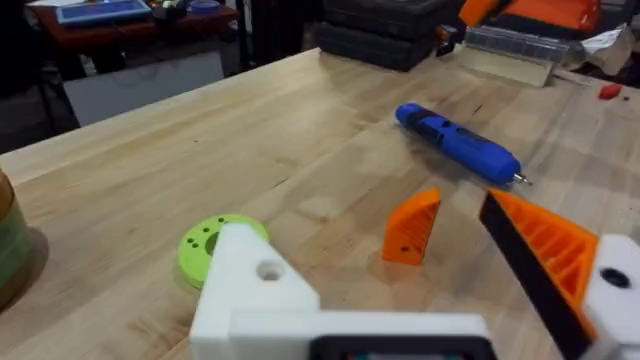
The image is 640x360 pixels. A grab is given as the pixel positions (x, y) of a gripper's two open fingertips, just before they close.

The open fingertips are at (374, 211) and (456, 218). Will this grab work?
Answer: Yes

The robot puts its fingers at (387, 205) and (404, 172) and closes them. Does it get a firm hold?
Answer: No

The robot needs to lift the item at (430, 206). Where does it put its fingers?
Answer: [[382, 221], [444, 208]]

